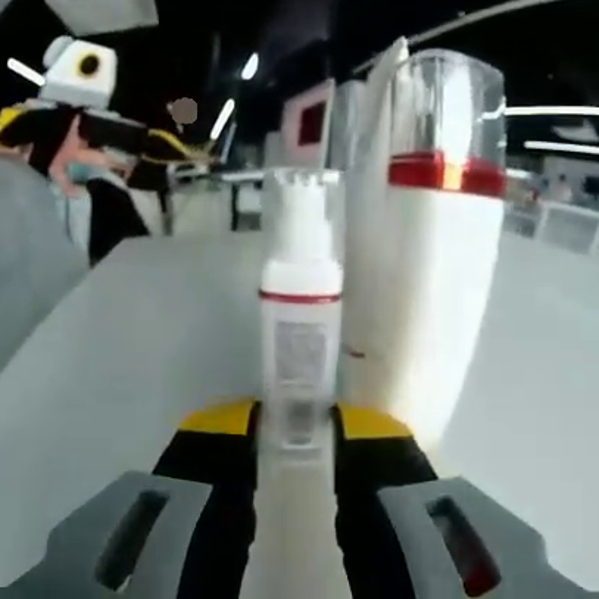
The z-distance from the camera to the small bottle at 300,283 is 3.7 inches.
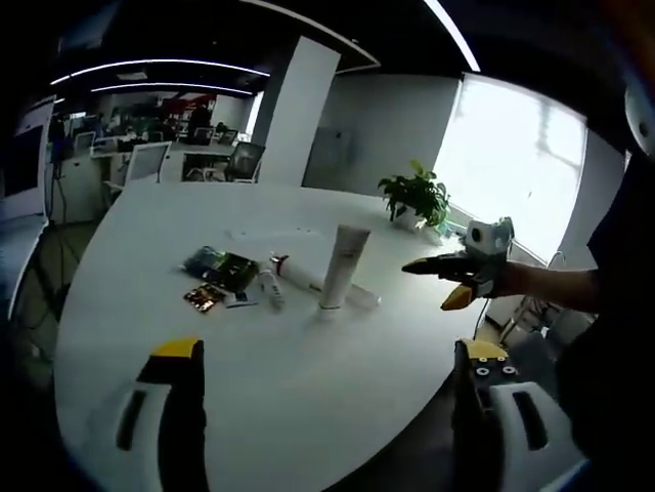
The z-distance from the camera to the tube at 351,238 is 12.6 inches.
